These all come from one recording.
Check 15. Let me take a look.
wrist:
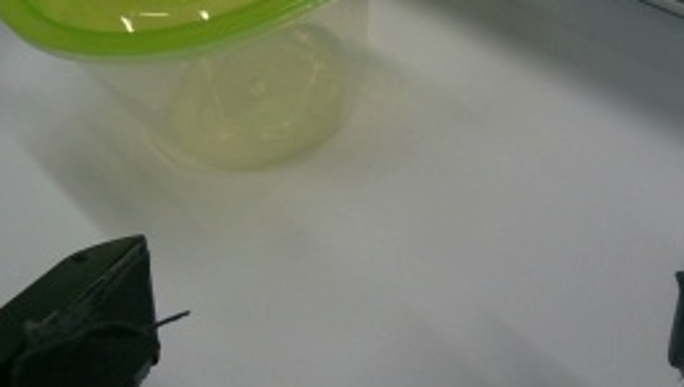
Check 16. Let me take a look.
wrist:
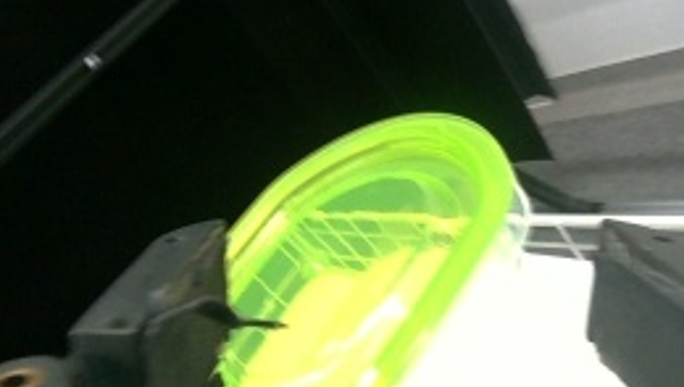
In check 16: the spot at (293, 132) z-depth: 129 cm
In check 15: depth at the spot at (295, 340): 15 cm
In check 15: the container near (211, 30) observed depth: 13 cm
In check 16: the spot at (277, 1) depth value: 121 cm
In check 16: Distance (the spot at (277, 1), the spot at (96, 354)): 121 cm
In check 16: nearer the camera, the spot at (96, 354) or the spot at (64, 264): the spot at (96, 354)
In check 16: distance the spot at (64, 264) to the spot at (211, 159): 34 cm
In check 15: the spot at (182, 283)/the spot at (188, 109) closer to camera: the spot at (182, 283)
